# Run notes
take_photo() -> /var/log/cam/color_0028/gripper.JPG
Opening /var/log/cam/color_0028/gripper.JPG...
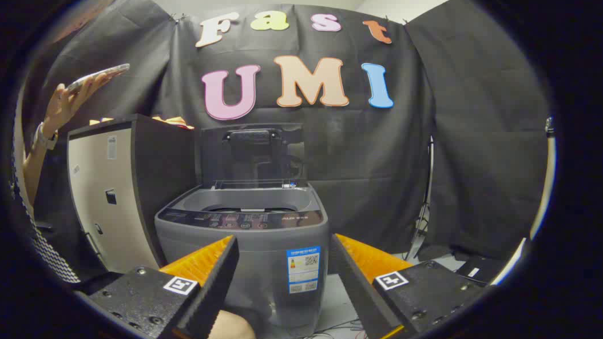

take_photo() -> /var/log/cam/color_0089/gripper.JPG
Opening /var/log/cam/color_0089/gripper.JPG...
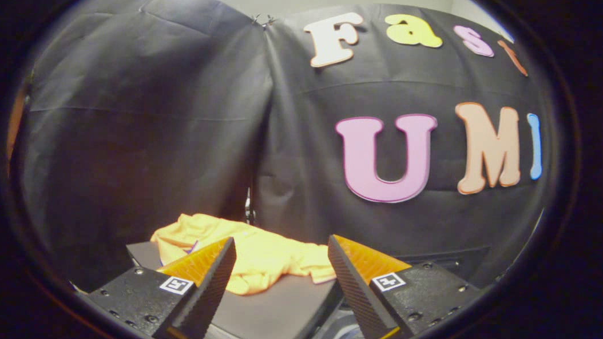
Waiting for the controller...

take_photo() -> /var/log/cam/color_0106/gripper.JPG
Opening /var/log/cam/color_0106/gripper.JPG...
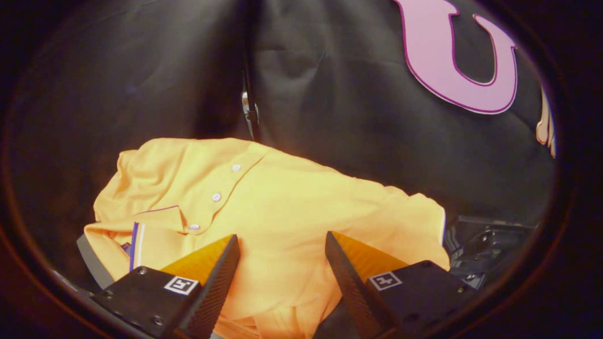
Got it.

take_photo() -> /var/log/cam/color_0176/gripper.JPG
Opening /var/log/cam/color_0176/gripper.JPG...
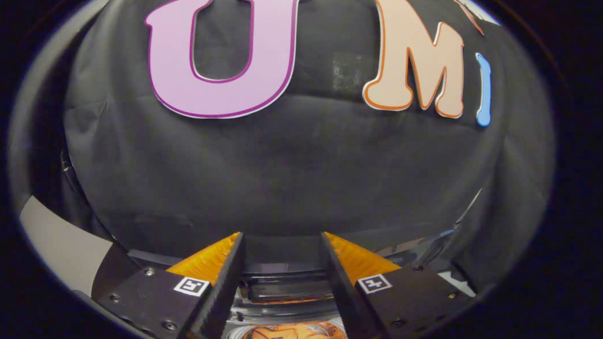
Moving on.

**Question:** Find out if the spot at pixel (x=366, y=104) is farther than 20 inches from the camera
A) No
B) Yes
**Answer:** A

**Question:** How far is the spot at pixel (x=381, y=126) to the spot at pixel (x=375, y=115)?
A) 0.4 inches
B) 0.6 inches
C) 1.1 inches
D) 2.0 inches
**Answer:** C

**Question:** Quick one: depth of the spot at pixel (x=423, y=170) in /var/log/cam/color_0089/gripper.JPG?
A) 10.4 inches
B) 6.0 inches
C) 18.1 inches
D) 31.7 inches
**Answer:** C

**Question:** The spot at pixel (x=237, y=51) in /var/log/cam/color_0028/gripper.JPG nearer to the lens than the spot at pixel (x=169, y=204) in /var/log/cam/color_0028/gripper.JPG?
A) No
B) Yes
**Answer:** A

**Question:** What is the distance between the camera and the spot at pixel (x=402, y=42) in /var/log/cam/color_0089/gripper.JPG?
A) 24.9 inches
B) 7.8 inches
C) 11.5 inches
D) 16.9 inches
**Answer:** D

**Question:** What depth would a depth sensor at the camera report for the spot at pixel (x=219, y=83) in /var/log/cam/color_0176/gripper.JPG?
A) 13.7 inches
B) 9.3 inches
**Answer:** B

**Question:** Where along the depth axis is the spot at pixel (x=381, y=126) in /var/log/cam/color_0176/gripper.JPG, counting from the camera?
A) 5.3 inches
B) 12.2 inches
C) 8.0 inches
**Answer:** B

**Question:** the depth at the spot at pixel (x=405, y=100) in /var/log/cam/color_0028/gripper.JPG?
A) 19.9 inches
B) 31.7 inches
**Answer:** B

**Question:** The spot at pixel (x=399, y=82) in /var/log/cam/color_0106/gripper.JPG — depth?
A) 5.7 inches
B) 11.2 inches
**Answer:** B

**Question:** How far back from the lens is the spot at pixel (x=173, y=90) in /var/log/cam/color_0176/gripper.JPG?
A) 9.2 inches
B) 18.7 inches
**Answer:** A

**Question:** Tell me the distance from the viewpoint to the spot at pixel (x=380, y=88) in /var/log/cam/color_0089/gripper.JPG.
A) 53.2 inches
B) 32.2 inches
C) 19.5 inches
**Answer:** C

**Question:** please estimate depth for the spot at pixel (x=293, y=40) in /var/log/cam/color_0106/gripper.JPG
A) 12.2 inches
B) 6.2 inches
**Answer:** A

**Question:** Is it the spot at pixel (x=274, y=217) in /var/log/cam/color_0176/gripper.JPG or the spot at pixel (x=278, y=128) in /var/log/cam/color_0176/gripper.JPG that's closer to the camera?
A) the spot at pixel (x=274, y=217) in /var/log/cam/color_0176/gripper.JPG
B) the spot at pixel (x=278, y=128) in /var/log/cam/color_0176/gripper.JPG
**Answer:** B

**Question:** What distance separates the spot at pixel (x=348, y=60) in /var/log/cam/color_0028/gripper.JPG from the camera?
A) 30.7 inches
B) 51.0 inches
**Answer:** A

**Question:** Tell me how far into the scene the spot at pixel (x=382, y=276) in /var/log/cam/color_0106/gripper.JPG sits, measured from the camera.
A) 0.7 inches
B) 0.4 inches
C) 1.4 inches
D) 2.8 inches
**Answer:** D

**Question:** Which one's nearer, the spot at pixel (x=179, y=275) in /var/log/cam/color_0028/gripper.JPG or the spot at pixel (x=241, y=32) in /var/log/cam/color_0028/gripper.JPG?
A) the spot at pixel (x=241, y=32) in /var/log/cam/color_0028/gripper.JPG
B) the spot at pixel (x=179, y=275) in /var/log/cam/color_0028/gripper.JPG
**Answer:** B

